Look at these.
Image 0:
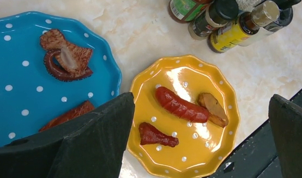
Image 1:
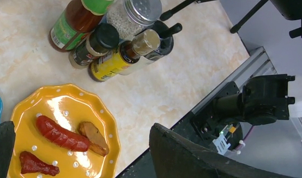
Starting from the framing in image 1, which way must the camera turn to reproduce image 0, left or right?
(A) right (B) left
B
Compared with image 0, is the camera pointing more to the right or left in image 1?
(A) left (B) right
B
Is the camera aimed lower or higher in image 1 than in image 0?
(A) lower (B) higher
B
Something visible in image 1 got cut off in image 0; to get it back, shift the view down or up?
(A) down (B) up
B
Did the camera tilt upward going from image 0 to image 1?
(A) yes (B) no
A
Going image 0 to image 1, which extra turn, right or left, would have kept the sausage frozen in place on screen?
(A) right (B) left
B
